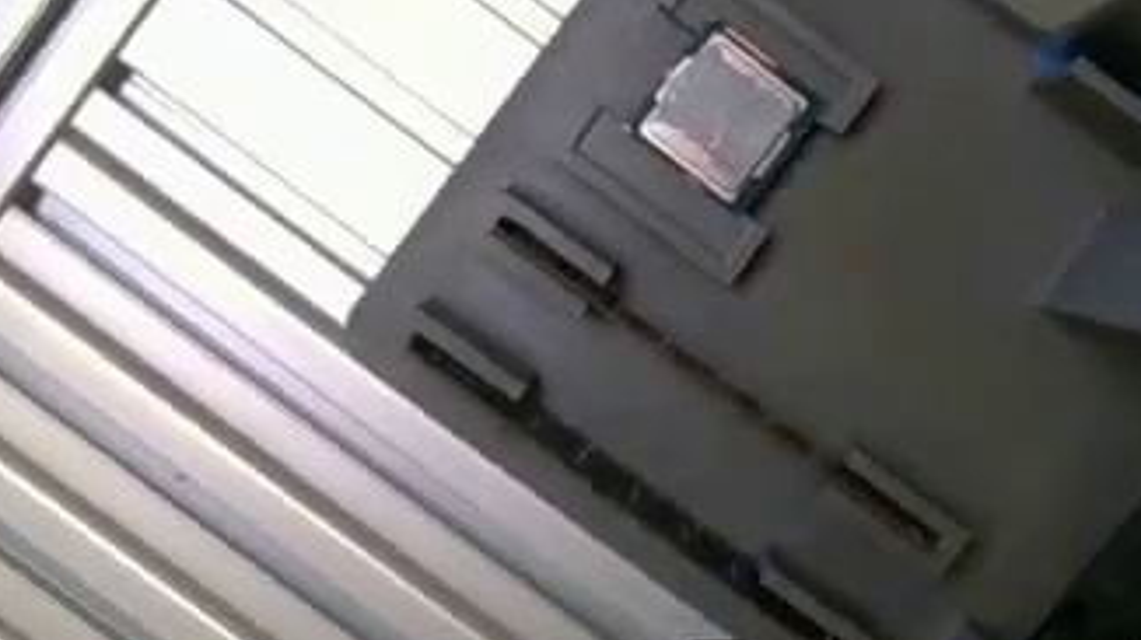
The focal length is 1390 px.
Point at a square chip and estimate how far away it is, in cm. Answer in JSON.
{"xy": [729, 113], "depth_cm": 34.6}
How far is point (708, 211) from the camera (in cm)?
35.1
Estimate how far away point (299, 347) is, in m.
0.368
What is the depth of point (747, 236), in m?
0.350
